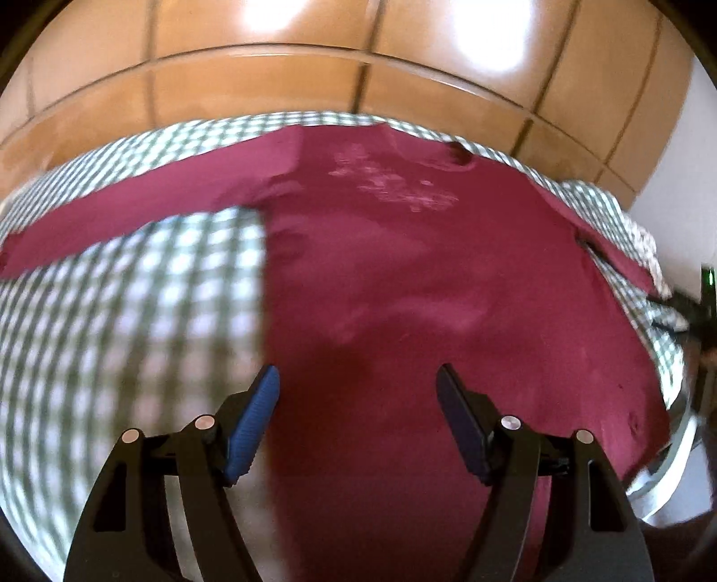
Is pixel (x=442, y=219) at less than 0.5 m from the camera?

Yes.

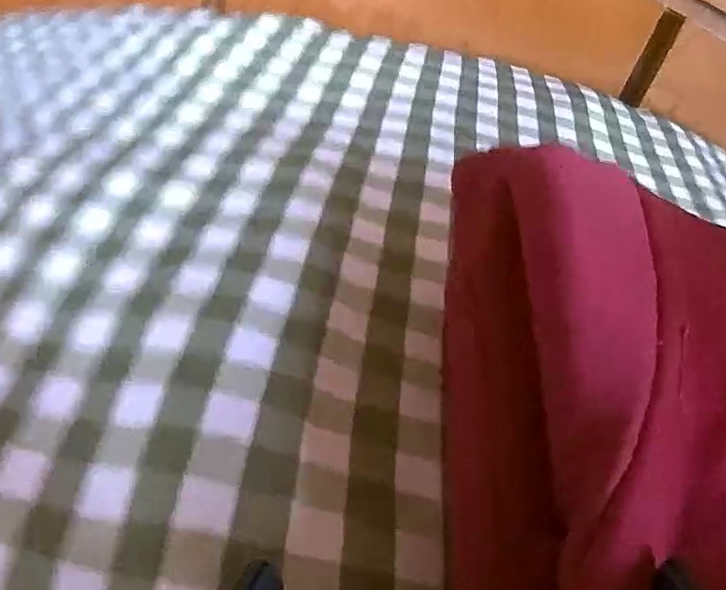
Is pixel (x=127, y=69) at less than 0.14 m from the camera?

No.

